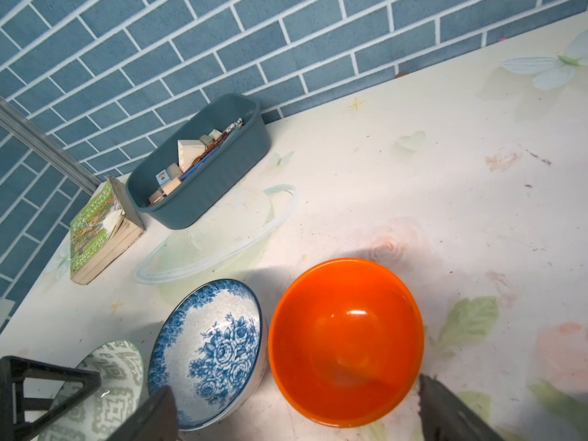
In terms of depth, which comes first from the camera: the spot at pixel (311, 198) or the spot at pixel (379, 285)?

Should be the spot at pixel (379, 285).

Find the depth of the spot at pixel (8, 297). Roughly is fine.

Its depth is about 56 centimetres.

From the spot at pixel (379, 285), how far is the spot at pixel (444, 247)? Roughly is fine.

Somewhere around 9 centimetres.

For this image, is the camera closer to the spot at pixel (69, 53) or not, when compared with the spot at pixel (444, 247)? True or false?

false

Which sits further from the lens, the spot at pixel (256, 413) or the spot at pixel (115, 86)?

The spot at pixel (115, 86) is farther.

